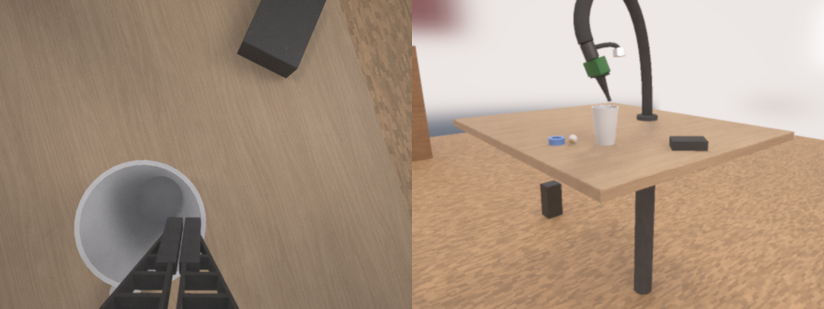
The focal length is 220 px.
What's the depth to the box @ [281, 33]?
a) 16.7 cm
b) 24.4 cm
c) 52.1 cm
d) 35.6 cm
b
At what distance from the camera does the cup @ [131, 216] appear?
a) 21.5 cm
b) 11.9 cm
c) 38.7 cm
a
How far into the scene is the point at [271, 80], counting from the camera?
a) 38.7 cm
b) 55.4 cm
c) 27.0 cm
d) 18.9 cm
c
